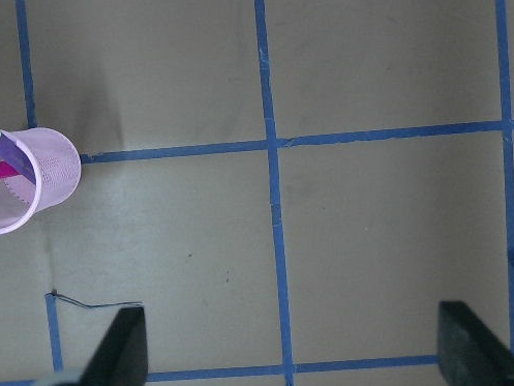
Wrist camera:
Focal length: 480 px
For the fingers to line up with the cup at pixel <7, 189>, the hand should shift 10.5 in left.
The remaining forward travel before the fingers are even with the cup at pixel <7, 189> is 13.2 in.
